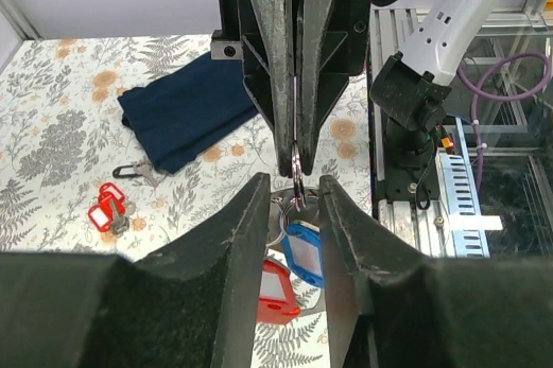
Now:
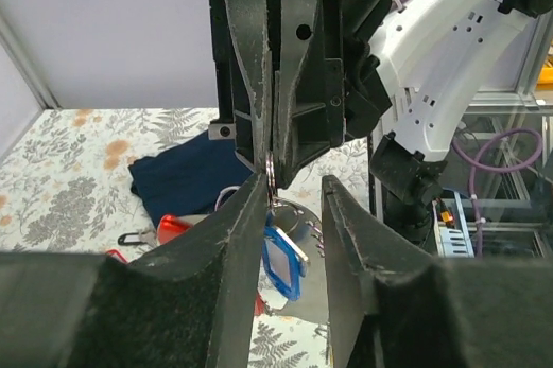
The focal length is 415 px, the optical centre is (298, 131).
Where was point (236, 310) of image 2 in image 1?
on the gripper
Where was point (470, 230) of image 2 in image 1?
[471, 156]
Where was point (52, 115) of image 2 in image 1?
[33, 46]
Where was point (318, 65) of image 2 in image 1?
moved
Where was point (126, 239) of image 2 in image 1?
[121, 171]
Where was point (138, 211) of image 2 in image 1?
[131, 143]
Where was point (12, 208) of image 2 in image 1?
[1, 143]
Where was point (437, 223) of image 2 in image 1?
[438, 149]
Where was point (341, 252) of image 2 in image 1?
on the gripper
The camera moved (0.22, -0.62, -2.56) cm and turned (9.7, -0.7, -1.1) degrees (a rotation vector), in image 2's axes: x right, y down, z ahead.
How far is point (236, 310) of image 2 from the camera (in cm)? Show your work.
Same point in image 1: it moves with the camera, so can't triangulate
Estimated depth ≈ 7.9 cm
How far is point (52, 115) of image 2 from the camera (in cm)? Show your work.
Same point in image 1: (33, 46)
Lens distortion: small
Corrected for the turn = (33, 46) rotated by (-9.7, 0.7, 1.1) degrees = (46, 113)
Shift in x = 46 - 52 = -6 px, too small to triangulate
Estimated depth ≈ 89.2 cm
